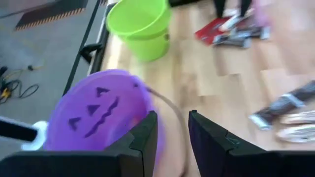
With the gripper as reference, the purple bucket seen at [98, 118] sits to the left.
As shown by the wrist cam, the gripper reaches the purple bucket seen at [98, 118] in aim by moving down.
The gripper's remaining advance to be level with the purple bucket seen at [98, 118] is 19.9 centimeters.
